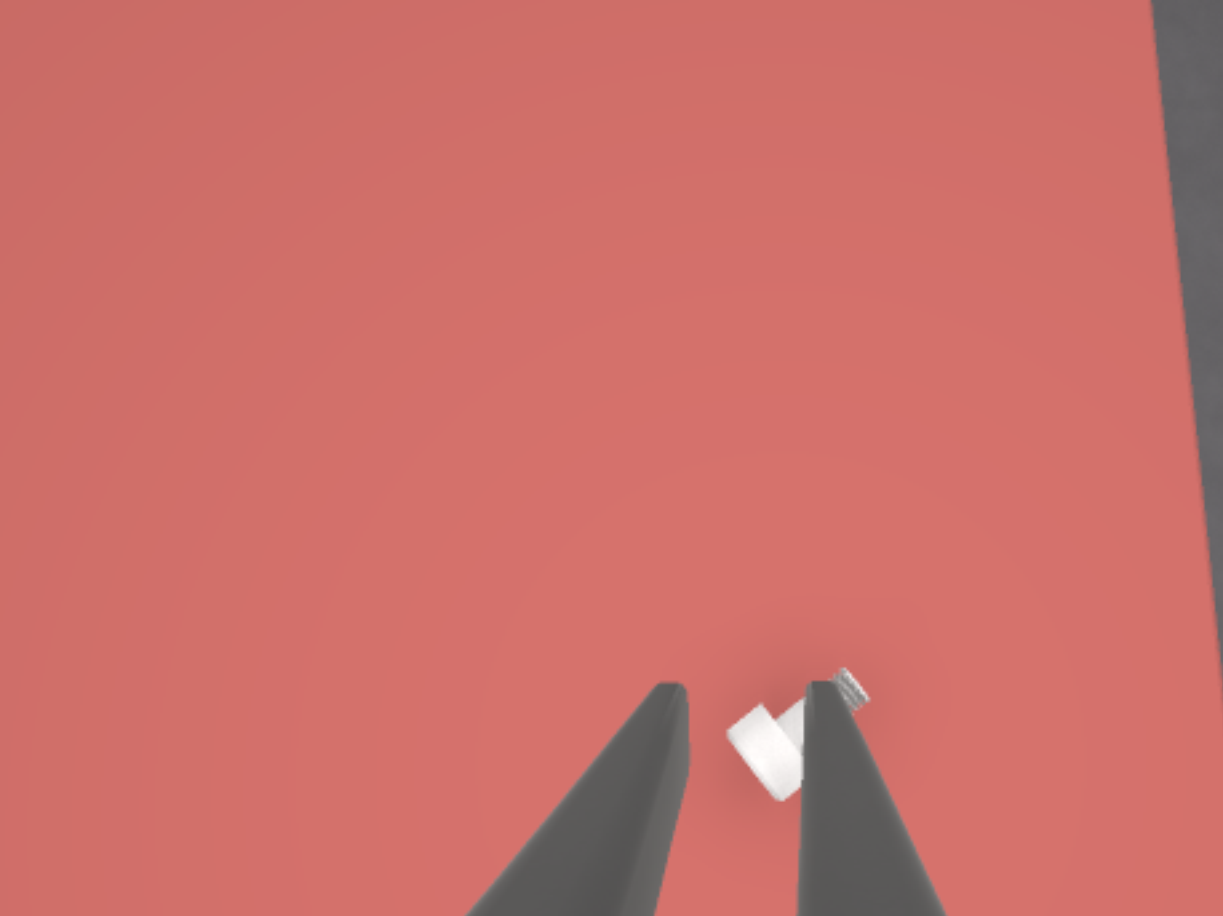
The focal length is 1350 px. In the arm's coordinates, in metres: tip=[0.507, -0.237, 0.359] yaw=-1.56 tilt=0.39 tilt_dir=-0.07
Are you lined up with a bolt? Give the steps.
Bolt: at (783, 738)
Spot straight below the gripper: (769, 740)
Gap right in the image ~ 0.005 m
Gap up in the image ~ 0.001 m
Image right, in the arm's axes = (cos(yaw), sin(yaw)) = (cos(-1.56), sin(-1.56)) = (0.011, -1.000)
Image up, in the arm's axes = (-sin(yaw), cos(yaw)) = (1.000, 0.011)
Move = gap right * image right + gap up * image up = 0.005 * (0.011, -1.000) + 0.001 * (1.000, 0.011) = (0.001, -0.005) m
New position = tip + move = (0.507, -0.237) + (0.001, -0.005) = (0.508, -0.242) m
Distance to move = sqrt(0.001**2 + (-0.005)**2) = 0.005 m
Lined up (within 0.02 m)? 0.005 < 0.02, so yes
